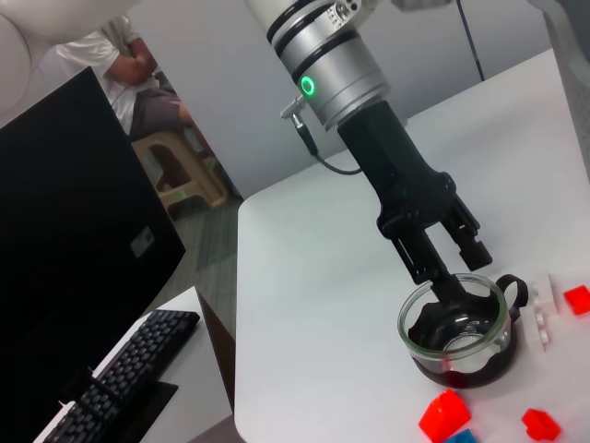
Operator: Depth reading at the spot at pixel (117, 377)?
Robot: 887 mm
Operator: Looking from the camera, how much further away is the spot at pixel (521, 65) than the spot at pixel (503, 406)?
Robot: 343 mm
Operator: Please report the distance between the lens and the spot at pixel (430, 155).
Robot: 645 mm
